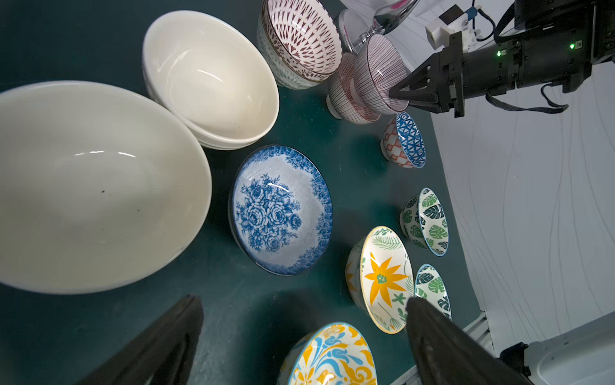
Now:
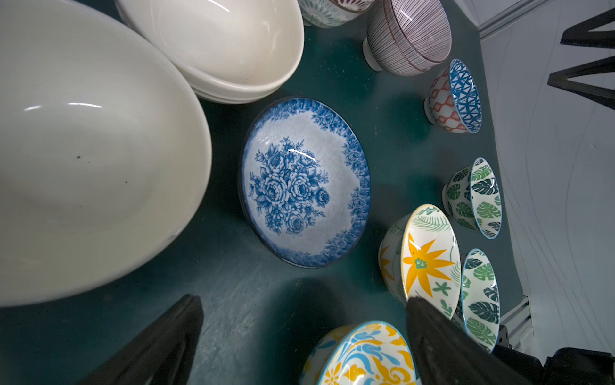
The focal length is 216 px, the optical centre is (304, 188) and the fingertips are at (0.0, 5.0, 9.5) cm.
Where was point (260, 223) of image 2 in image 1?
[244, 242]
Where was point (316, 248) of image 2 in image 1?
[290, 262]
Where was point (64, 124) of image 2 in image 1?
[93, 166]
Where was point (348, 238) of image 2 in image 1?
[315, 253]
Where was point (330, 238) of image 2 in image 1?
[301, 254]
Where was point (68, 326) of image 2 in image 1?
[82, 331]
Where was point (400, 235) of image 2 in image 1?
[359, 252]
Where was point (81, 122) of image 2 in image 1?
[106, 165]
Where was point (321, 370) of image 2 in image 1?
[294, 364]
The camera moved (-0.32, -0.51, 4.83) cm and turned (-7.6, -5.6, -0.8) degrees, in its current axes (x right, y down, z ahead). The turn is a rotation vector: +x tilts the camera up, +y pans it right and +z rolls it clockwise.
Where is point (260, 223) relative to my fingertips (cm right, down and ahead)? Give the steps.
In image 1: (244, 242)
Lens distortion: small, but non-square pixels can throw off triangulation
Depth by eye ≈ 16.5 cm
Right of the camera = (x - centre x) × depth / focal length = (260 - 304) × 16.5 / 216 = -3.4 cm
Down from the camera = (y - centre y) × depth / focal length = (223 - 188) × 16.5 / 216 = 2.7 cm
From the fingertips = (right, down, depth) - fingertips = (-3.4, 2.7, 16.5) - (0.0, 5.0, 9.5) = (-3.4, -2.3, 7.0) cm
Would closing now pinch that exact spot? no
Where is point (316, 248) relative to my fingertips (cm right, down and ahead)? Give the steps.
In image 1: (290, 262)
Lens distortion: small, but non-square pixels can throw off triangulation
Depth by eye ≈ 17.0 cm
Right of the camera ≈ 0.9 cm
Down from the camera ≈ 4.5 cm
From the fingertips = (right, down, depth) - fingertips = (0.9, 4.5, 17.0) - (0.0, 5.0, 9.5) = (0.9, -0.5, 7.5) cm
Would closing now pinch that exact spot? no
